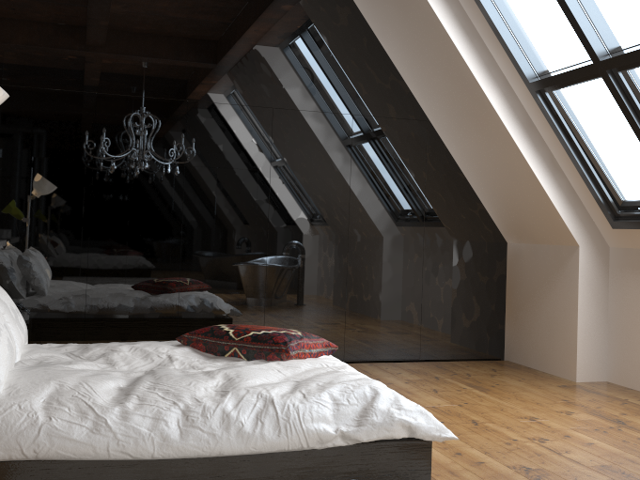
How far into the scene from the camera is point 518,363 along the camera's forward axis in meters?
6.92

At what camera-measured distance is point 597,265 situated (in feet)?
20.1

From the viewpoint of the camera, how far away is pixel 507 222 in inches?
271

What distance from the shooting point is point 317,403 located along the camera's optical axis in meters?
3.39

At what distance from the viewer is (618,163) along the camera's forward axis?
218 inches

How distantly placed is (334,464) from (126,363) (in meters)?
1.24

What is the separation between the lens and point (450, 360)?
701 centimetres

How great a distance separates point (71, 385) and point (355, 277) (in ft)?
12.0

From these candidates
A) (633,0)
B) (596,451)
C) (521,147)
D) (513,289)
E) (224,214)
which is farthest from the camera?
(513,289)

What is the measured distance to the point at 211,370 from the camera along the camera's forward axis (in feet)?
12.4

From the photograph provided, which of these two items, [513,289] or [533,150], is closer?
[533,150]

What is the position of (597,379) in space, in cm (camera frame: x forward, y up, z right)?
(614, -103, 206)

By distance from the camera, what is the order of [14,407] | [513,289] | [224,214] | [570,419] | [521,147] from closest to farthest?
1. [14,407]
2. [570,419]
3. [521,147]
4. [224,214]
5. [513,289]

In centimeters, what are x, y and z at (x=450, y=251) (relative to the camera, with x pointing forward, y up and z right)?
(699, -9, 110)

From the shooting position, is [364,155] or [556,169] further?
[364,155]

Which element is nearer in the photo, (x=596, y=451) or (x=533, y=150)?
(x=596, y=451)

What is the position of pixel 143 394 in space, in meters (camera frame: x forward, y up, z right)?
(3.32, -0.59, -0.68)

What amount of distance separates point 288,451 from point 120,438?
638 mm

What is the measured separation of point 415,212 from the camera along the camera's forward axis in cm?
690

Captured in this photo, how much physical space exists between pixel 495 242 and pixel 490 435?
9.65 ft

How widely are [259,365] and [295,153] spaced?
2.96m

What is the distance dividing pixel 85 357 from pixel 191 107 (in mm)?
2704

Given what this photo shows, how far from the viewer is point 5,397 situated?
3125mm
